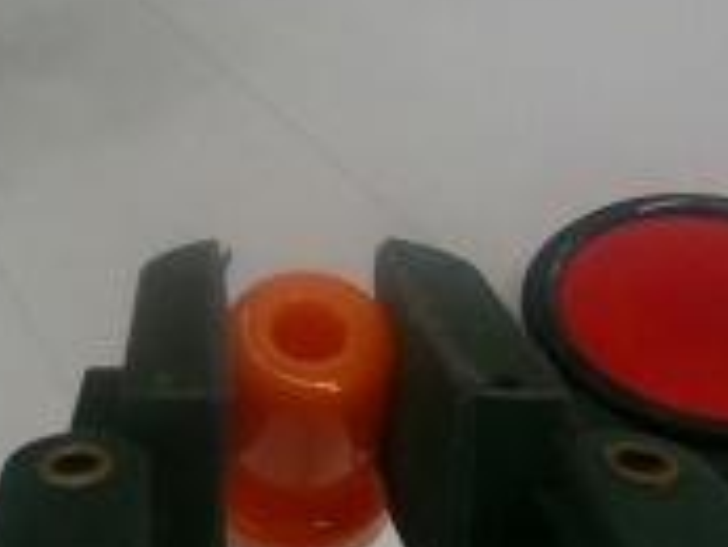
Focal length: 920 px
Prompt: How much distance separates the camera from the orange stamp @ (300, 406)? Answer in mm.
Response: 84

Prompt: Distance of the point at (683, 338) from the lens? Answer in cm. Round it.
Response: 19

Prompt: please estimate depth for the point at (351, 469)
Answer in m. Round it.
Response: 0.09

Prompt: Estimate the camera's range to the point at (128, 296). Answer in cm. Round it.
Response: 22

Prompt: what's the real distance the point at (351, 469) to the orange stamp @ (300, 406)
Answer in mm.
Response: 11

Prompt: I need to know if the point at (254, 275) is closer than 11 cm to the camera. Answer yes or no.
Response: no

